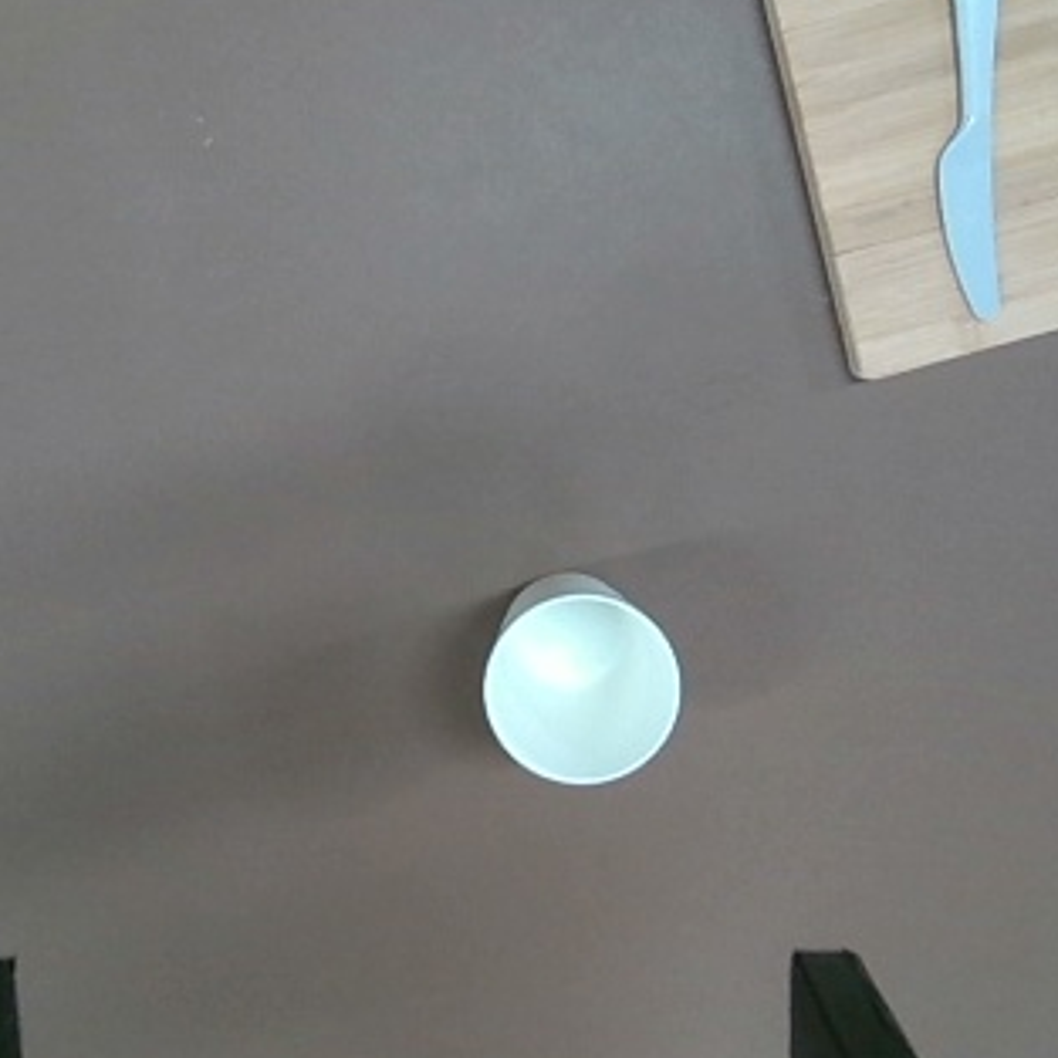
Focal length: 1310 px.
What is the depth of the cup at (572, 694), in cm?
56.8
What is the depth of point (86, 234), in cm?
55.4
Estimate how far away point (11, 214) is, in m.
0.552
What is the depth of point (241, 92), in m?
0.545
